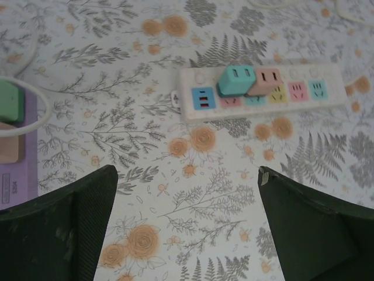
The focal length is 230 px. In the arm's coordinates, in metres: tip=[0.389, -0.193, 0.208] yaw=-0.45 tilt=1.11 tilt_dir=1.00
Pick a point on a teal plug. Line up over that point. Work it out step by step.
Teal plug: at (237, 79)
Going straight down, the gripper lands at: (155, 182)
Error right in the picture: about 0.095 m
Error up in the picture: about 0.132 m
Picture right, in the arm's axes = (cos(yaw), sin(yaw)) = (cos(-0.45), sin(-0.45)) = (0.900, -0.435)
Picture up, in the arm's axes = (-sin(yaw), cos(yaw)) = (0.435, 0.900)
Move = error right * picture right + error up * picture up = 0.095 * (0.900, -0.435) + 0.132 * (0.435, 0.900) = (0.143, 0.077) m
New position = tip + move = (0.389, -0.193) + (0.143, 0.077) = (0.532, -0.116) m
Length of the move = sqrt(0.143^2 + 0.077^2) = 0.162 m
Lined up already (within 0.02 m)? 0.162 >= 0.02, so no
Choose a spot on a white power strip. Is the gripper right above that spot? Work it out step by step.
White power strip: at (203, 98)
Going straight down, the gripper lands at: (155, 182)
Error right in the picture: about 0.062 m
Error up in the picture: about 0.121 m
Picture right, in the arm's axes = (cos(yaw), sin(yaw)) = (cos(-0.45), sin(-0.45)) = (0.900, -0.435)
Picture up, in the arm's axes = (-sin(yaw), cos(yaw)) = (0.435, 0.900)
Move = error right * picture right + error up * picture up = 0.062 * (0.900, -0.435) + 0.121 * (0.435, 0.900) = (0.108, 0.082) m
New position = tip + move = (0.389, -0.193) + (0.108, 0.082) = (0.497, -0.111) m
Length of the move = sqrt(0.108^2 + 0.082^2) = 0.136 m
Lined up (within 0.02 m)? 0.136 >= 0.02, so no
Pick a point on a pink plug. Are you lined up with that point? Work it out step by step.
Pink plug: at (268, 79)
Going straight down, the gripper lands at: (155, 182)
Error right in the picture: about 0.143 m
Error up in the picture: about 0.140 m
Picture right, in the arm's axes = (cos(yaw), sin(yaw)) = (cos(-0.45), sin(-0.45)) = (0.900, -0.435)
Picture up, in the arm's axes = (-sin(yaw), cos(yaw)) = (0.435, 0.900)
Move = error right * picture right + error up * picture up = 0.143 * (0.900, -0.435) + 0.140 * (0.435, 0.900) = (0.190, 0.064) m
New position = tip + move = (0.389, -0.193) + (0.190, 0.064) = (0.579, -0.129) m
Length of the move = sqrt(0.190^2 + 0.064^2) = 0.200 m
Lined up (within 0.02 m)? 0.200 >= 0.02, so no
